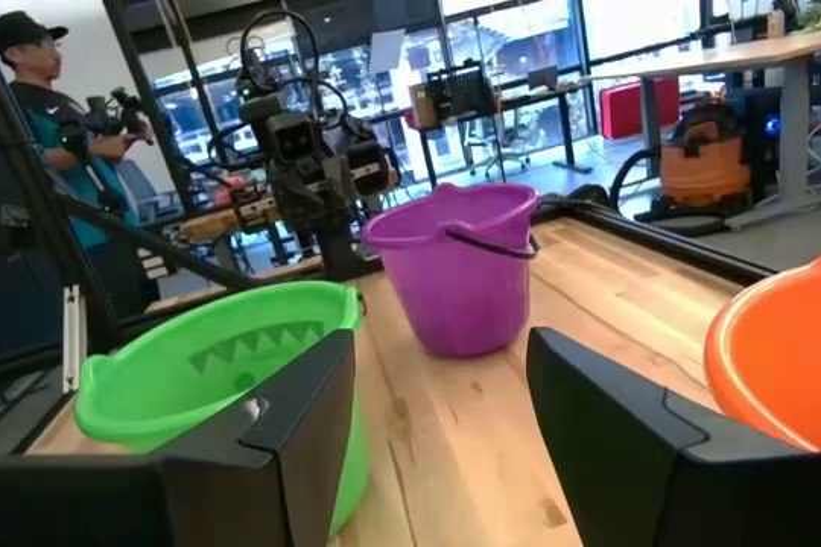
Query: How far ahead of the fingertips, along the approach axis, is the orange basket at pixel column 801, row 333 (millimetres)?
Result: I'd say 84 millimetres.
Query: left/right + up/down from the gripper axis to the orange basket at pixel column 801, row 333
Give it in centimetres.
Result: Shift 15.1 centimetres right and 3.9 centimetres down.
